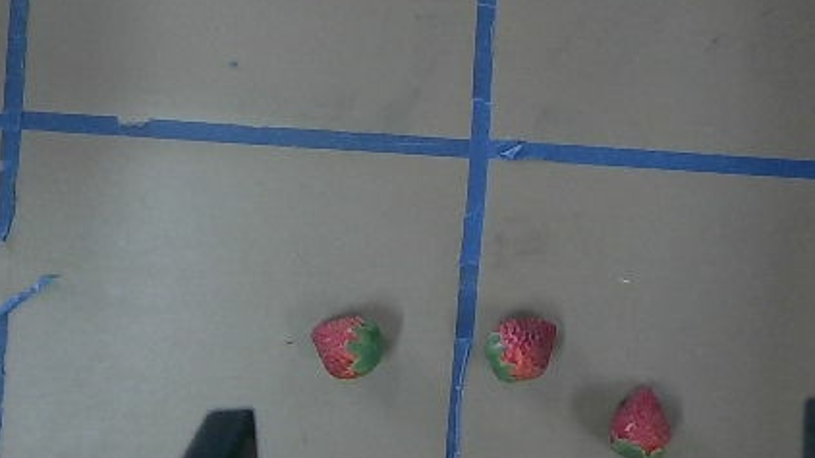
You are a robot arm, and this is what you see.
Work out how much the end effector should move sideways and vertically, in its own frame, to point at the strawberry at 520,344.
17mm to the right, 94mm down.
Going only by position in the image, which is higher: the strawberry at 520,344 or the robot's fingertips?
The strawberry at 520,344.
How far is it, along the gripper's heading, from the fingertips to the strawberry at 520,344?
Approximately 282mm.
